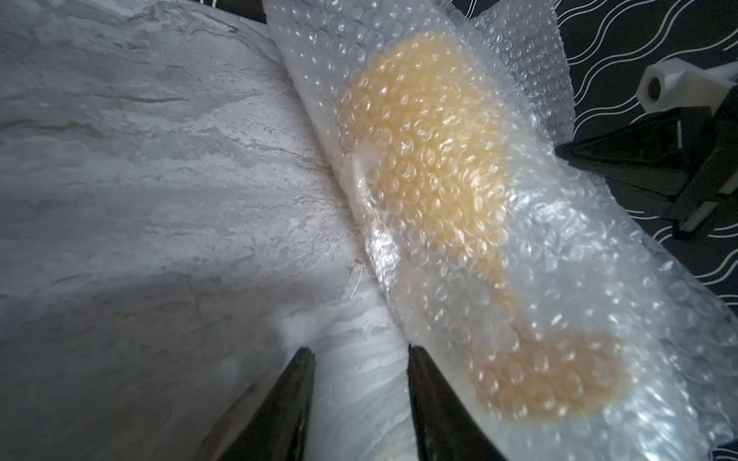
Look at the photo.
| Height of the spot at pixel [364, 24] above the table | 6 cm |
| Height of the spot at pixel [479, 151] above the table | 7 cm |
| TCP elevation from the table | 2 cm |
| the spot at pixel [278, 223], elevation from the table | 0 cm |
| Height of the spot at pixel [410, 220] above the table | 3 cm |
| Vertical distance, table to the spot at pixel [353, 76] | 4 cm |
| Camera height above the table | 11 cm |
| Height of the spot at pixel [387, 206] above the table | 2 cm |
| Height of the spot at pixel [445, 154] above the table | 6 cm |
